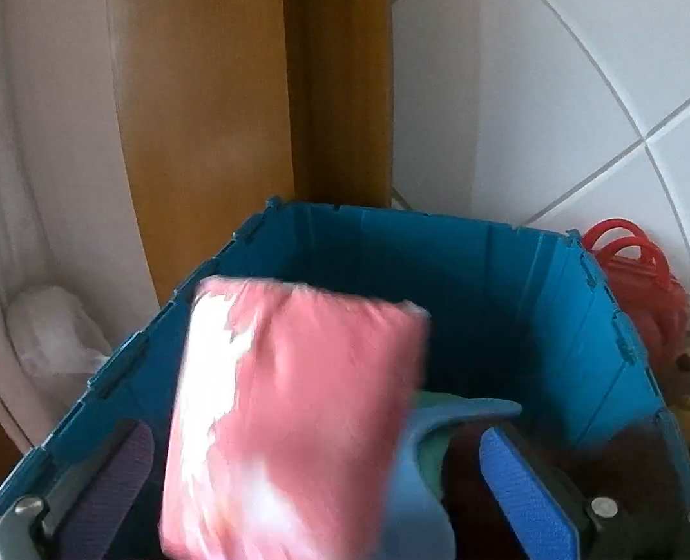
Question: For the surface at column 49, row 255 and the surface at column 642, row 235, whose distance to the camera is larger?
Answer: The surface at column 49, row 255

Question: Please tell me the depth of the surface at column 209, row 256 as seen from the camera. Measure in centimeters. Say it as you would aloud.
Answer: Sixty-one centimetres

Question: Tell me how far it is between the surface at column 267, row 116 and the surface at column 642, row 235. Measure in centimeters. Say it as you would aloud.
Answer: Fifty-nine centimetres

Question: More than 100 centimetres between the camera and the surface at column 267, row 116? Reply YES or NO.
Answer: NO

